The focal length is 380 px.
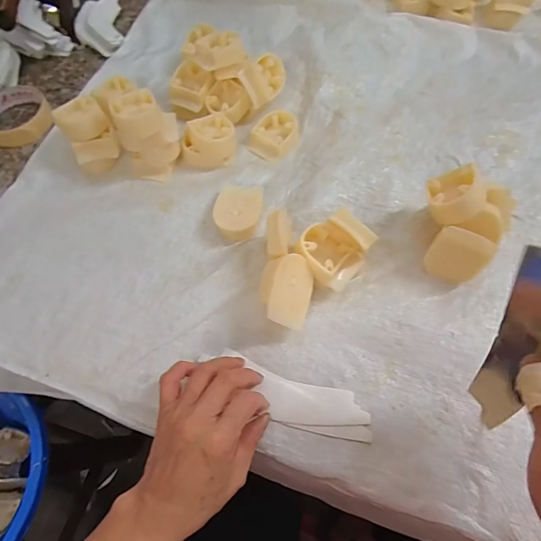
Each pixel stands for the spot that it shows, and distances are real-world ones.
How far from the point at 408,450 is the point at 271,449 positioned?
0.371 feet

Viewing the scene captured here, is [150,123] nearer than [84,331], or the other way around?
[84,331]

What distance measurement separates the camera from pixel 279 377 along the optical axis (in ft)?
1.101

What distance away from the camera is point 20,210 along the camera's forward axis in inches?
16.58

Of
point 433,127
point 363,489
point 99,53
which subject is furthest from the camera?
point 99,53

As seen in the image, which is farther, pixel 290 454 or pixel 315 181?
pixel 315 181

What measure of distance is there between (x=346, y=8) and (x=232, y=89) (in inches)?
8.32

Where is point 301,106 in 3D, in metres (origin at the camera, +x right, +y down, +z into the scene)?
(0.039, -0.211, 0.485)

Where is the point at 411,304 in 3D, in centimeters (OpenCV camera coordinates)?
(13.4, 3.3, 36.0)

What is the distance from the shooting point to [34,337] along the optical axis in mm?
357

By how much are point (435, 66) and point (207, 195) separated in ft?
1.198

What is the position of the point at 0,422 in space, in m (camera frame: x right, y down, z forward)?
(-0.368, 0.207, 0.514)

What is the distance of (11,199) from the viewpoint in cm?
43.4

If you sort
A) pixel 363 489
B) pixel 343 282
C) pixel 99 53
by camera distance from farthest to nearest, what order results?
pixel 99 53 → pixel 343 282 → pixel 363 489

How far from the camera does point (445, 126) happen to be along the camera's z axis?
0.451 meters

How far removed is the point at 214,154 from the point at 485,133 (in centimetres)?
32.0

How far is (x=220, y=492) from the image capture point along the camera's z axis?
0.266 metres

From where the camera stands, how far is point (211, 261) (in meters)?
0.391

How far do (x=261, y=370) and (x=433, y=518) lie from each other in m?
0.174

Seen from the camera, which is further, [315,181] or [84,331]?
[315,181]

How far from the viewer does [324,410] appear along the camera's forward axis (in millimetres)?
323

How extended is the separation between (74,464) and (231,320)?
0.603m

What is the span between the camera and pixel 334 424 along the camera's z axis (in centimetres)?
31.9
